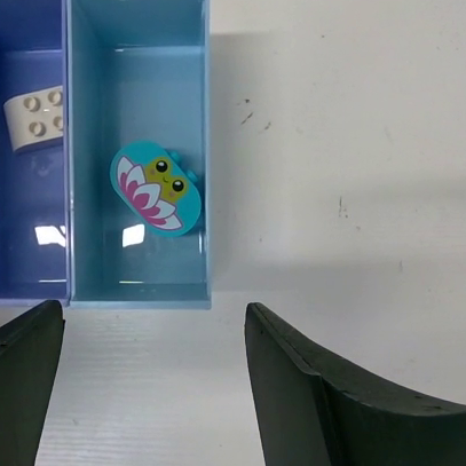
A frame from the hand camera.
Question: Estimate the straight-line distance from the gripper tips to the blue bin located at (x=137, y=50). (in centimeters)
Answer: 21.4

